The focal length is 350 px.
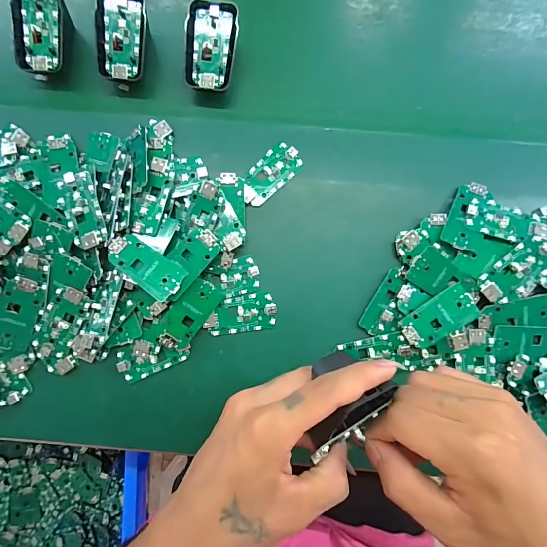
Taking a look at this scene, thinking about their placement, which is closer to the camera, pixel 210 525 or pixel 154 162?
pixel 210 525

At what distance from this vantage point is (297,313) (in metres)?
0.31

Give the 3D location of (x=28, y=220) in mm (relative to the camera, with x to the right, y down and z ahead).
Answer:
(-202, -44, 281)

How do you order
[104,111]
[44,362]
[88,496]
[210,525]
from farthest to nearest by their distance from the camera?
[88,496] > [104,111] > [44,362] > [210,525]

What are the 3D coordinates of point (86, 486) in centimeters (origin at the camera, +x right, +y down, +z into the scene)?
(-33.0, 37.5, 59.1)

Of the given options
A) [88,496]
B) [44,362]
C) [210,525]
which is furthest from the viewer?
[88,496]

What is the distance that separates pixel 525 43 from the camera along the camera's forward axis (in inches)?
14.24

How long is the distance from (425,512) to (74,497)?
64.8cm

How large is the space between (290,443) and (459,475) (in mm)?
81

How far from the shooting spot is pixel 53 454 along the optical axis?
613 mm

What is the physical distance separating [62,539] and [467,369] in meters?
0.70

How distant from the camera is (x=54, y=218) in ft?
0.94

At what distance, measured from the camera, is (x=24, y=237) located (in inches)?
11.02

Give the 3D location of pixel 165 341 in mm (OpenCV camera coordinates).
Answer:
(-91, 57, 290)

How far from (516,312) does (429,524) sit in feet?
0.65

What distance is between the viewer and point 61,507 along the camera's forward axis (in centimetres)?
58.4

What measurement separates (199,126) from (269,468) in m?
0.29

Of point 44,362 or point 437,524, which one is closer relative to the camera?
point 437,524

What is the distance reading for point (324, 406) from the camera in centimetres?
18.8

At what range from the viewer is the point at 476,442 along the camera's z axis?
0.17 meters

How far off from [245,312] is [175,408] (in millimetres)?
104

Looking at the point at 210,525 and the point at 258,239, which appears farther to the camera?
the point at 258,239

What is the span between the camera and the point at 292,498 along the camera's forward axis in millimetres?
188
